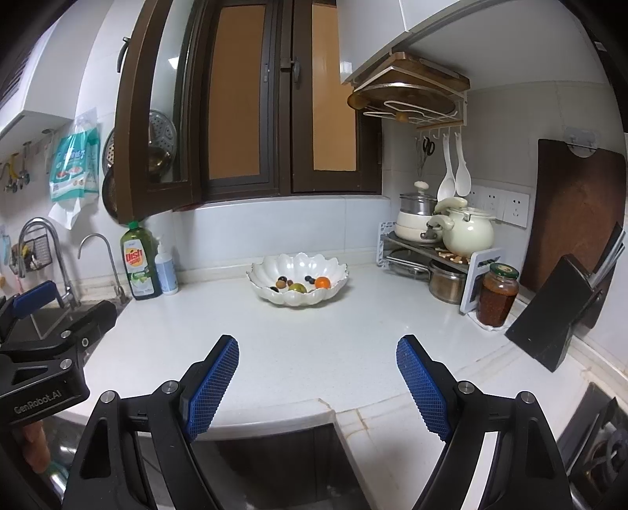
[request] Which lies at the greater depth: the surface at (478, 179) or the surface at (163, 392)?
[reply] surface at (478, 179)
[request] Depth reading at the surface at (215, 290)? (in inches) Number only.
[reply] 27.6
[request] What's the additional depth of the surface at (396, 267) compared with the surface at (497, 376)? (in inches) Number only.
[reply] 21.4
